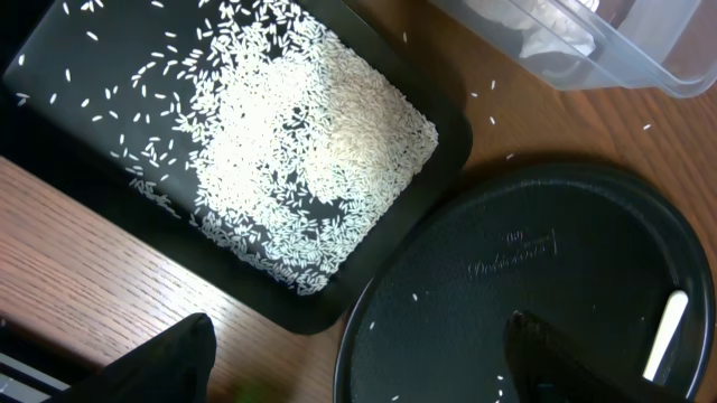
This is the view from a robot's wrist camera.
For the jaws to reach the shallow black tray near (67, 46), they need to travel 18.4cm left, 6.0cm up and 17.3cm forward.
